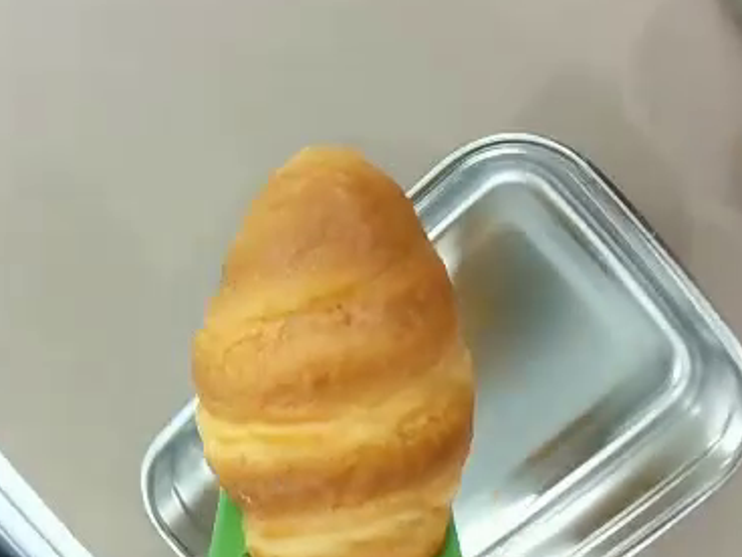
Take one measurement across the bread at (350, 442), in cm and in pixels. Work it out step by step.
Actual size ≈ 4.3 cm
Edge pixels: (204, 442), (468, 442)
Size in pixels = 468 − 204 = 264 px
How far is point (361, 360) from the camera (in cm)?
10.5
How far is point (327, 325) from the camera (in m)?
0.10
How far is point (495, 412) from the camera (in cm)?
25.9
